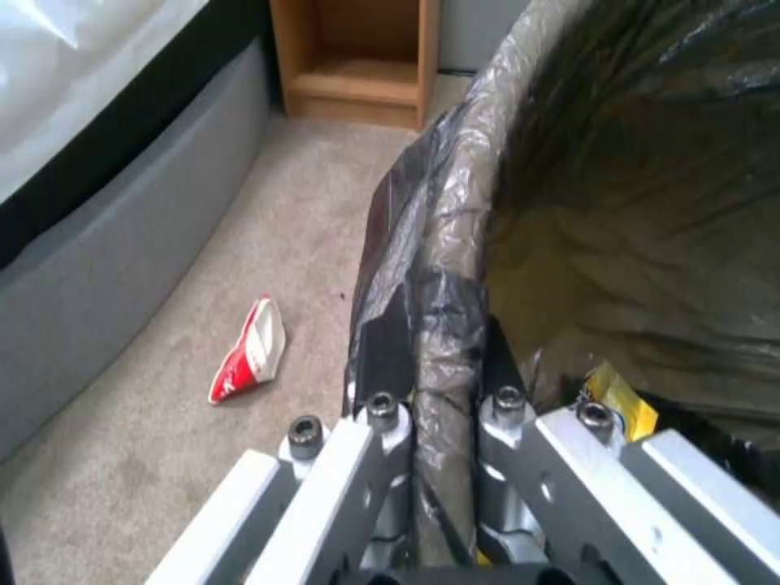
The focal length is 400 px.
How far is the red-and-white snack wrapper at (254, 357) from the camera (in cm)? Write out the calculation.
Physical span ≈ 7.2 cm
Edges: (233, 346), (276, 369)
Span in pixels = √((276 - 233)² + (369 - 346)²) = 49 px
Depth = focal length · physical span / span in pixels = 400 · 7.2 / 49 = 58.8 cm
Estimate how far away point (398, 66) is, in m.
1.203
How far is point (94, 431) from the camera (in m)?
0.577
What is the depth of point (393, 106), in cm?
109.4
